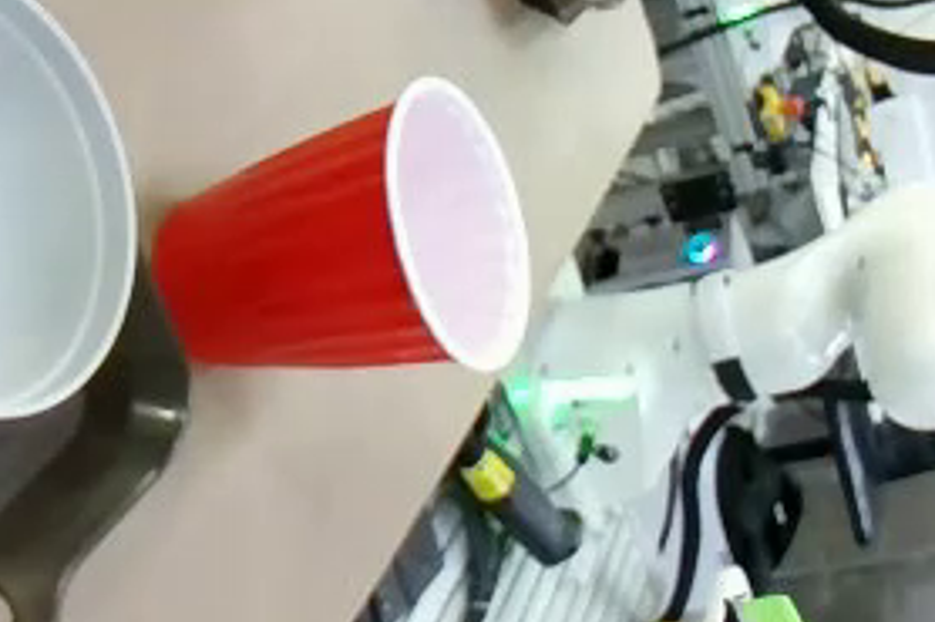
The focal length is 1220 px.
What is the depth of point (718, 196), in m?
2.459
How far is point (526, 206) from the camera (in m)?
0.739
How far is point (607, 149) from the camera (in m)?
0.913
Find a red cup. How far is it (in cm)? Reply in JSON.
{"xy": [371, 243], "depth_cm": 35.7}
